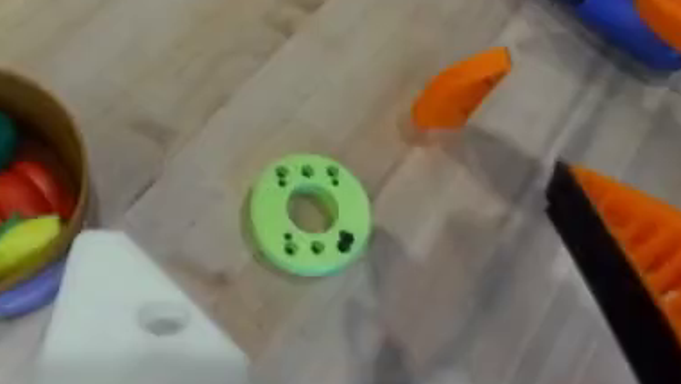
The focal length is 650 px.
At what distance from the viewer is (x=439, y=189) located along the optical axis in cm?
52.7

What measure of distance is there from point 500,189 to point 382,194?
0.322 ft

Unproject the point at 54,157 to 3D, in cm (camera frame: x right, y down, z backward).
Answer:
(-19.7, -2.4, -42.8)

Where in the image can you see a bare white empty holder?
[128, 343]

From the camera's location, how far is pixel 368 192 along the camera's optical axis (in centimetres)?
51.0

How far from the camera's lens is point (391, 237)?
0.500m

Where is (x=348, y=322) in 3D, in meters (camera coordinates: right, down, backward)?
(0.004, 0.090, -0.466)

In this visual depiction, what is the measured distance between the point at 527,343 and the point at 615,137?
0.207 metres

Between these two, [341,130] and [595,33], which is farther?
[595,33]

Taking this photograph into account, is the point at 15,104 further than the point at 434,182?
No

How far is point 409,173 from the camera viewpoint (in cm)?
52.6

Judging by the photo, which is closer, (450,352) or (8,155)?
(8,155)

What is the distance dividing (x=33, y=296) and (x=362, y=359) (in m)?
0.221

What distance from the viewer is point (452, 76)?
496mm

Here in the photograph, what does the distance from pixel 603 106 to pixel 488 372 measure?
26.4cm

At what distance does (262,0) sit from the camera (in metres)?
0.556

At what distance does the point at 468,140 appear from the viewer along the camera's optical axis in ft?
1.809

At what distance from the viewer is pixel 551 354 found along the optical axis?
0.496m
